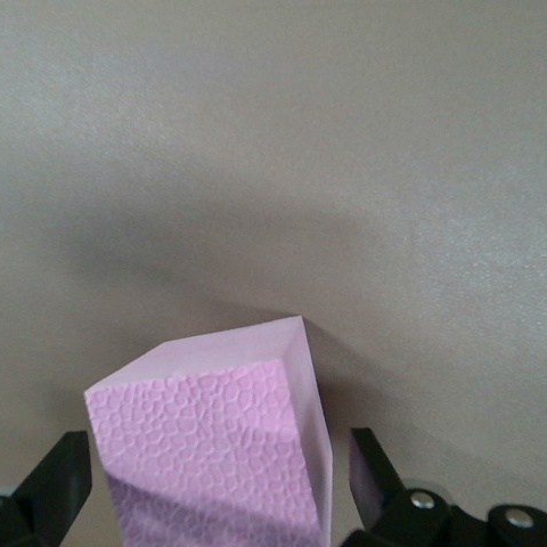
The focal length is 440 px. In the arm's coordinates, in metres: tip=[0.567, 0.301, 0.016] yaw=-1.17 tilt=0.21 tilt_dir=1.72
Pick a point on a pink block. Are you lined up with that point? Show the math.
Pink block: pixel (213, 450)
Spot straight below the gripper: (221, 435)
Gap right in the image ~ 0.010 m
Gap up in the image ~ 0.015 m, ignoring height (the point only appears below the landing spot because of the viewpoint)
Image right, in the arm's axes = (cos(yaw), sin(yaw)) = (cos(-1.17), sin(-1.17)) = (0.390, -0.921)
Image up, in the arm's axes = (-sin(yaw), cos(yaw)) = (0.921, 0.390)
Move = gap right * image right + gap up * image up = 0.010 * (0.390, -0.921) + 0.015 * (0.921, 0.390) = (0.018, -0.003) m
Goal = tip + move = (0.567, 0.301) + (0.018, -0.003) = (0.585, 0.298) m
Distance to move = sqrt(0.018**2 + (-0.003)**2) = 0.018 m
Lined up (within 0.02 m)? 0.018 < 0.02, so yes
